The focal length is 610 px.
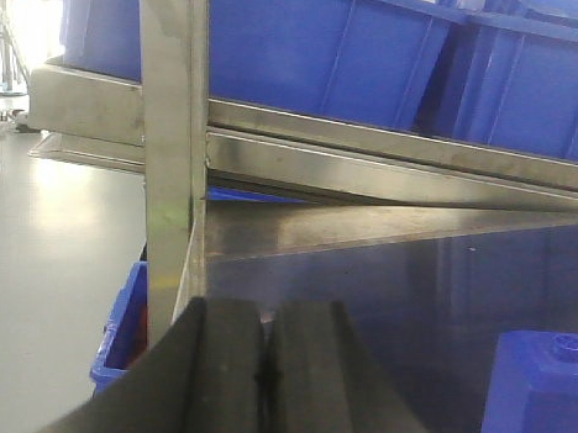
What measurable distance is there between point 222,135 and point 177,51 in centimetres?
9.8

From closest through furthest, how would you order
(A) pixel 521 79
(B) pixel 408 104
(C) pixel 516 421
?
1. (C) pixel 516 421
2. (A) pixel 521 79
3. (B) pixel 408 104

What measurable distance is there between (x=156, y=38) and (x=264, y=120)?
0.486 ft

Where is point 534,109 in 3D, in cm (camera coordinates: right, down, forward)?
(28.4, -12.6, 73.1)

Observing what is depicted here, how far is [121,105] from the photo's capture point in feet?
2.07

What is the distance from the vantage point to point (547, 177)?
0.73 metres

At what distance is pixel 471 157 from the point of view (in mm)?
711

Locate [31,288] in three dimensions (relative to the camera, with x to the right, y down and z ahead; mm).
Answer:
(-822, 229, 1914)

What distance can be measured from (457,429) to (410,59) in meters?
0.52

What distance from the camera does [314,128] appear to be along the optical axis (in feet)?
2.21

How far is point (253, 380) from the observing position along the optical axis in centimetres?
8.8

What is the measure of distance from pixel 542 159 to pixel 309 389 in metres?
0.71

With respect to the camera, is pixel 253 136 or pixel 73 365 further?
pixel 73 365

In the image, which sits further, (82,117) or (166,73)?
(82,117)

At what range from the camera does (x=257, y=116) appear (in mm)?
659

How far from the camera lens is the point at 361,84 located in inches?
29.50

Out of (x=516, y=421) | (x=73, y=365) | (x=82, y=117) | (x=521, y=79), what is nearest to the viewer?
(x=516, y=421)

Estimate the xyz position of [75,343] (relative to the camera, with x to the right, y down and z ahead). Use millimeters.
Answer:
(-585, 350, 1660)

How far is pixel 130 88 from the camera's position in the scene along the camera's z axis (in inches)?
24.67

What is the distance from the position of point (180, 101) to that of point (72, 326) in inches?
52.21

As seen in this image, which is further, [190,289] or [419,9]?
[419,9]

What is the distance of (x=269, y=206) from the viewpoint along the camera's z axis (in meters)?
0.64

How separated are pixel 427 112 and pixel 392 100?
0.07 metres
